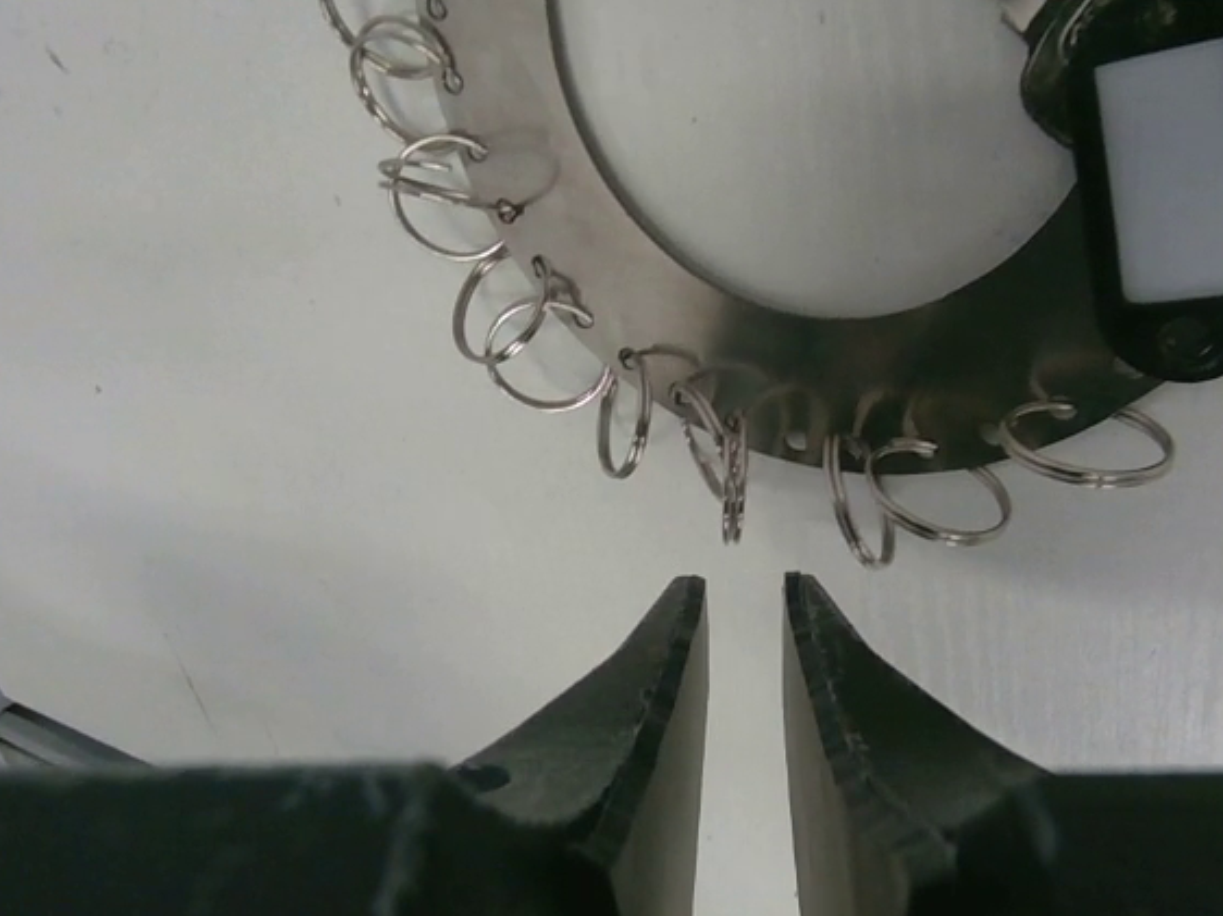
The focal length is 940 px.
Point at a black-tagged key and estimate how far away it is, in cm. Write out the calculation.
Location: (1169, 103)
Edges: (1162, 2), (1181, 382)
Apparent size = √((1181 − 1162)² + (382 − 2)²) = 380 px
True size ≈ 4.6 cm
Depth = focal length × true size / apparent size = 940 × 4.6 / 380 = 11.4 cm
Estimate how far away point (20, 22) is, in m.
0.215
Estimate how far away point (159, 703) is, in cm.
36.9
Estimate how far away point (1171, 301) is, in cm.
11.8
